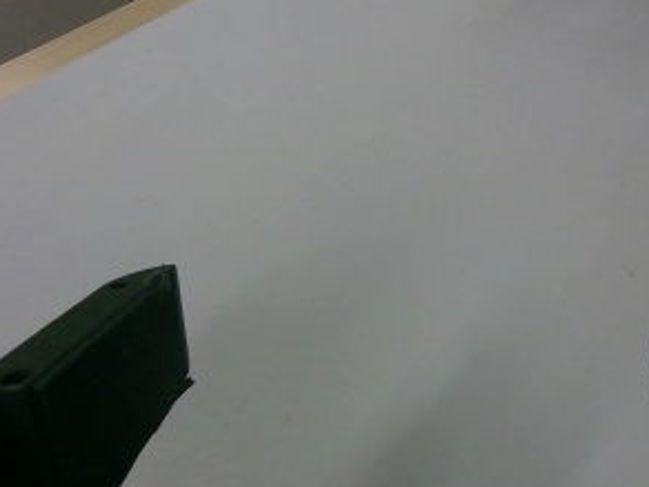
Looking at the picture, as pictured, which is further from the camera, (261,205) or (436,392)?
(261,205)

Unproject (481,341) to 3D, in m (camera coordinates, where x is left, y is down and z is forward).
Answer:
(-0.057, 0.036, 0.171)

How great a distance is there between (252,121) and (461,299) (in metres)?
0.16

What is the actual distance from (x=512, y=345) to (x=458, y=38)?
20.7 cm

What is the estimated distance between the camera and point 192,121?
0.933 feet

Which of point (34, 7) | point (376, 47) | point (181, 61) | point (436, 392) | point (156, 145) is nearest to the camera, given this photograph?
point (436, 392)

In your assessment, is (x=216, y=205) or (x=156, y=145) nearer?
(x=216, y=205)

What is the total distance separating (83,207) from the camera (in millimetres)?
254

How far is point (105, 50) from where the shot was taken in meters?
0.35

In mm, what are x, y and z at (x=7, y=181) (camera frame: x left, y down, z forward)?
(168, -33, 279)

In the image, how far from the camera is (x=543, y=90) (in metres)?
0.25

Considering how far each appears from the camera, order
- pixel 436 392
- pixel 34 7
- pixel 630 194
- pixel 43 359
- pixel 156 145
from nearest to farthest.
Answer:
pixel 43 359, pixel 436 392, pixel 630 194, pixel 156 145, pixel 34 7

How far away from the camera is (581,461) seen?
141 mm

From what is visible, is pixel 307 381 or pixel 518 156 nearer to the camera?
pixel 307 381

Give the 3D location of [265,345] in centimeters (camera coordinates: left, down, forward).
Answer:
(2.2, 3.9, 18.7)

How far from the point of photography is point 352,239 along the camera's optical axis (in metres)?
0.21

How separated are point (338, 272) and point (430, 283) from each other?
38 mm

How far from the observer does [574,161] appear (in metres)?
0.21

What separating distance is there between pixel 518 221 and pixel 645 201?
5.6 centimetres

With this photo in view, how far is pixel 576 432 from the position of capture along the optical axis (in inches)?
5.74

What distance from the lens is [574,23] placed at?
0.923 ft

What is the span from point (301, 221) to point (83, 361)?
15.9cm

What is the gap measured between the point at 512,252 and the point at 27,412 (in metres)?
0.17
